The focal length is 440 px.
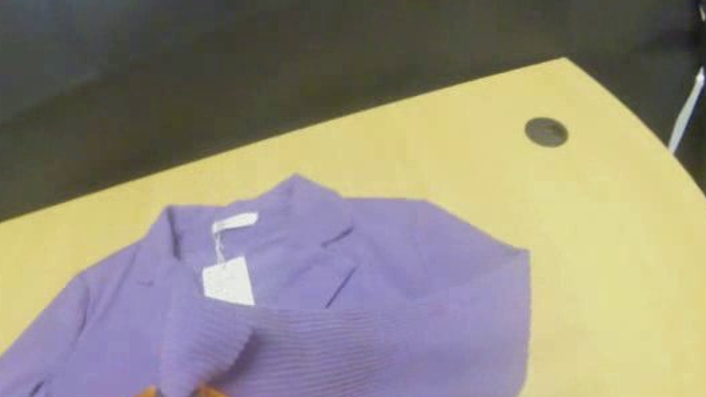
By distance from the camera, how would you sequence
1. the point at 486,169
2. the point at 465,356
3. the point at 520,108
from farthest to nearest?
the point at 520,108
the point at 486,169
the point at 465,356

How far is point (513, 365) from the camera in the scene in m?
0.217

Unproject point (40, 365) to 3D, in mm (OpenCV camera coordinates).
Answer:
(-304, 207, 326)

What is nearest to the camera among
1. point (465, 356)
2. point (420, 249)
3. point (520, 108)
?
point (465, 356)

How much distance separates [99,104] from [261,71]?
23.1 cm

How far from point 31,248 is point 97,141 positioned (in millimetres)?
213

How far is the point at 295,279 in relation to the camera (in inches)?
15.32

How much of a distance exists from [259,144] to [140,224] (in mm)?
201

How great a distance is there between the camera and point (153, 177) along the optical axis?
564 mm

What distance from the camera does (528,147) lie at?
471 mm

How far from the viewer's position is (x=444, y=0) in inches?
19.21

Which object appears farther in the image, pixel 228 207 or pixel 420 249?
pixel 228 207

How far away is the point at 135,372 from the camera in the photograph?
320mm

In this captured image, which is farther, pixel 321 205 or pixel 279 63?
pixel 279 63

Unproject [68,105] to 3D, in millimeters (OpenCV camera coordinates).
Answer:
(-380, -153, 482)

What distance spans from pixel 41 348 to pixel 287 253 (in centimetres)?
29.2

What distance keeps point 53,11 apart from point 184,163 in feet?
1.023

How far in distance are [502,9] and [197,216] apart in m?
0.503

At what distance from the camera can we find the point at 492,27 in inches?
20.64

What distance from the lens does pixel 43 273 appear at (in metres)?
0.447

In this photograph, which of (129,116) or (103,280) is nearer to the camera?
(103,280)

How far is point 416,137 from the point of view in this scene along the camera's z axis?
20.40 inches

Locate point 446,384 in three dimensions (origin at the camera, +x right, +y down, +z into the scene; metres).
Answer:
(0.058, 0.104, 0.202)
